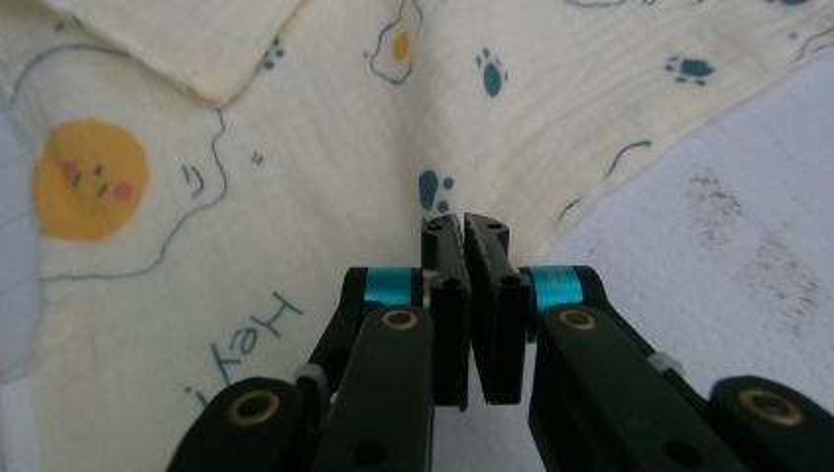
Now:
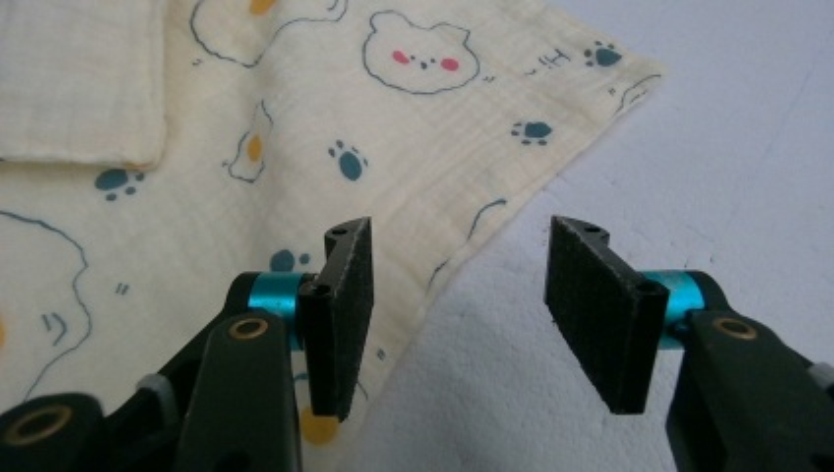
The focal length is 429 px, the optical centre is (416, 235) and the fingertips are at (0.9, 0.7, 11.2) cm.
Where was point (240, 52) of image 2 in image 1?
out of view
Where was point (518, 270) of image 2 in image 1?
[657, 216]
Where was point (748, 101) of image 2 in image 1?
out of view
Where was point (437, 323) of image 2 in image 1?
[563, 255]
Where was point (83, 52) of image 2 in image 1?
out of view
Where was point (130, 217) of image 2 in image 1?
[268, 91]
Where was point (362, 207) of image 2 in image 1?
[499, 128]
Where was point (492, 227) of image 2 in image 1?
[632, 169]
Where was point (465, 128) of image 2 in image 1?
[615, 54]
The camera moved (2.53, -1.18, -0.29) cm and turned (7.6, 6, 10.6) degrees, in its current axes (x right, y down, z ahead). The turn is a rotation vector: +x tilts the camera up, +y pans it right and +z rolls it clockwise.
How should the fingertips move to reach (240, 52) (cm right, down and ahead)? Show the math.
Match in image 1: out of view, so can't triangulate
Estimated depth ≈ 18.6 cm
Right of the camera = (x − centre x) × depth / focal length = (240 − 416) × 18.6 / 429 = -7.6 cm
Down from the camera = (y − centre y) × depth / focal length = (52 − 235) × 18.6 / 429 = -7.9 cm
From the fingertips = (right, down, depth) − fingertips = (-7.6, -7.9, 18.6) − (0.9, 0.7, 11.2) = (-8.5, -8.6, 7.4) cm
If I closed now, would that point be between the fingertips? no
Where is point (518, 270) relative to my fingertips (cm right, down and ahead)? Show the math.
Match in image 1: (657, 216)
Lens distortion: small
With the camera's turn undone = (657, 216) rotated by (-7.6, -6, -10.6) degrees = (598, 235)
Shift in x = 598 − 518 = 80 px
Pixels from centre = 598 − 416 = 182 px
Depth = (focal length × move right − pixels from centre × move ahead) / shift = (429 × 2.53 − 182 × (-0.29)) / 80 = (1085.37 − (-52.78)) / 80 = 1138.15 / 80 = 14.2 cm
Right of the camera = (x − centre x) × depth / focal length = (518 − 416) × 14.2 / 429 = 3.4 cm
Down from the camera = (y − centre y) × depth / focal length = (270 − 235) × 14.2 / 429 = 1.2 cm
From the fingertips = (right, down, depth) − fingertips = (3.4, 1.2, 14.2) − (0.9, 0.7, 11.2) = (2.5, 0.5, 3.0) cm
If I closed now, would that point be between the fingertips? no
